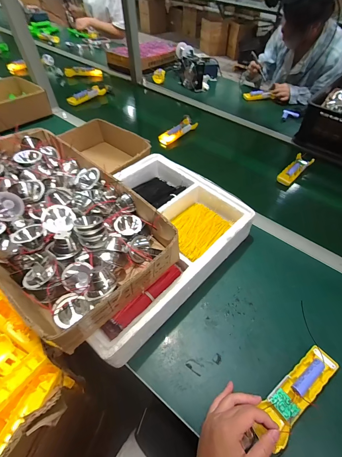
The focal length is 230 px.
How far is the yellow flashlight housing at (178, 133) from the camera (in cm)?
84.9
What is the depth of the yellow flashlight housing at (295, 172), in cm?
74.8
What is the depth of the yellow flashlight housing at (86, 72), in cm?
114.6
